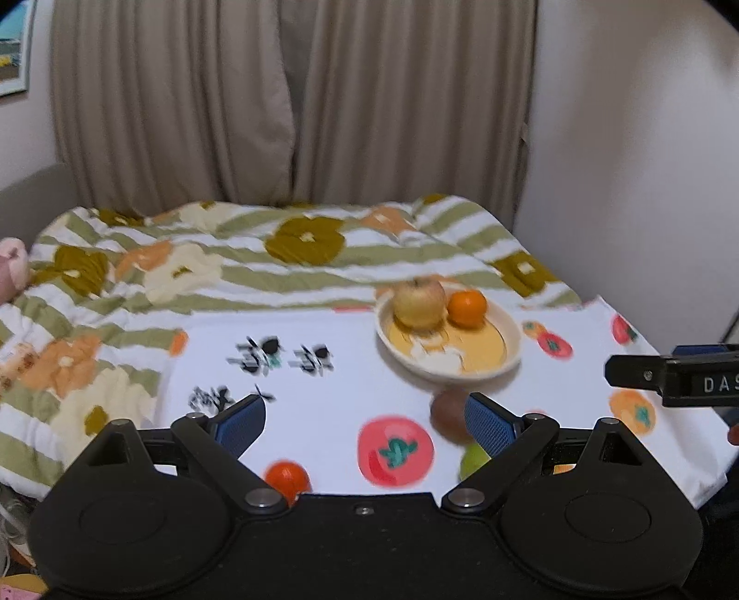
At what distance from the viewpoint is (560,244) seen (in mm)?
1186

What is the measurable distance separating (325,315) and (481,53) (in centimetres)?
138.6

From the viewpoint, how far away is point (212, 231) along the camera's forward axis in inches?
46.29

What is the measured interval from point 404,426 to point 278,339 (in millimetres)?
204

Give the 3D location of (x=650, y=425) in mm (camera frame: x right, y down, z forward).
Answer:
(385, 143, 327)

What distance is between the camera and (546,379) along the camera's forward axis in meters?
0.404

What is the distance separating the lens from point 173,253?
959mm

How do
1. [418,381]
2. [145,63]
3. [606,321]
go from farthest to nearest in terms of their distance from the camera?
[145,63], [606,321], [418,381]

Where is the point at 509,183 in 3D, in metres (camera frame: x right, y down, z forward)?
(0.665, -0.628, 1.395)

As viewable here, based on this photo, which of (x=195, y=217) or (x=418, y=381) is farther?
(x=195, y=217)

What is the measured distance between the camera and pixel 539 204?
1.289 m

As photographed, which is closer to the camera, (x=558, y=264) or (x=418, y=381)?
(x=418, y=381)

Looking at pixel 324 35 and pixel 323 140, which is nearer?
pixel 324 35

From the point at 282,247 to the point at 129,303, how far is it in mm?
498

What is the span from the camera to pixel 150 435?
85mm

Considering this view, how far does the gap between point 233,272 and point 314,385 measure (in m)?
0.628

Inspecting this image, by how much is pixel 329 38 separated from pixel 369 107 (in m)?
0.352

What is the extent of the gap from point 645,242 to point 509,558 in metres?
1.125

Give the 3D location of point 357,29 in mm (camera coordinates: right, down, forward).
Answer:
(-28, -1115, 967)

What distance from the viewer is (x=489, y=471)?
0.230 feet

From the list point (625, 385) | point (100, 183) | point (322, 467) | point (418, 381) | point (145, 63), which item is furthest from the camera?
point (100, 183)

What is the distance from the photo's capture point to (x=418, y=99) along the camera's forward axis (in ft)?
3.947

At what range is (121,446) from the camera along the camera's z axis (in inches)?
2.96
